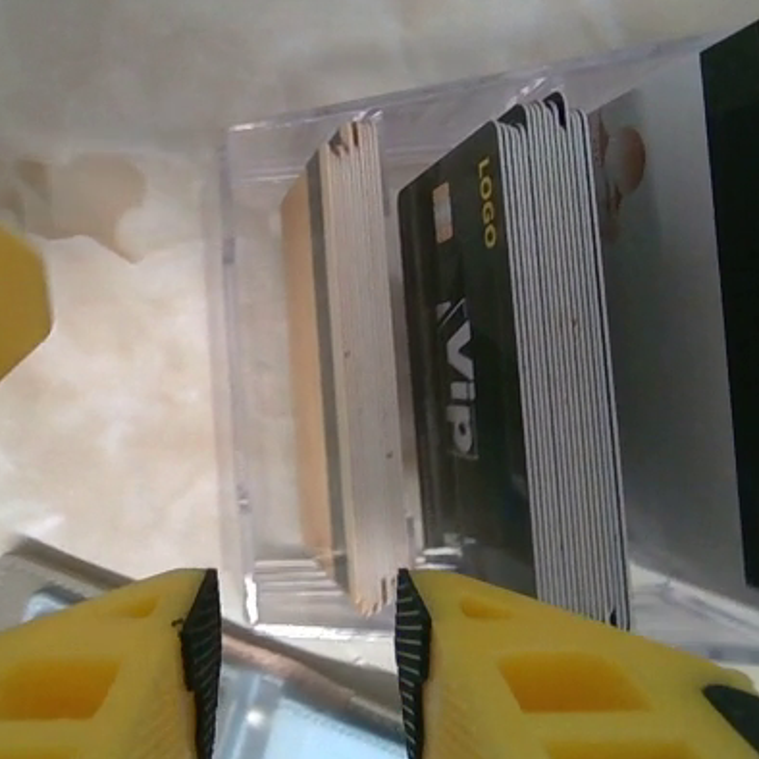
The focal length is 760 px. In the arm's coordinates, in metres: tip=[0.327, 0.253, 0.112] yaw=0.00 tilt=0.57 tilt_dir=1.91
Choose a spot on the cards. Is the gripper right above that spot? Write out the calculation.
Cards: pixel (555, 370)
Spot straight below the gripper: (359, 537)
Error right in the picture ≈ 0.033 m
Error up in the picture ≈ 0.029 m
Picture right, in the arm's axes = (cos(yaw), sin(yaw)) = (cos(0.00), sin(0.00)) = (1.000, 0.000)
Picture up, in the arm's axes = (-sin(yaw), cos(yaw)) = (0.000, 1.000)
Move = error right * picture right + error up * picture up = 0.033 * (1.000, 0.000) + 0.029 * (0.000, 1.000) = (0.033, 0.029) m
Goal = tip + move = (0.327, 0.253) + (0.033, 0.029) = (0.360, 0.282) m
Length of the move = sqrt(0.033^2 + 0.029^2) = 0.044 m
Lined up (within 0.02 m)? 0.044 >= 0.02, so no
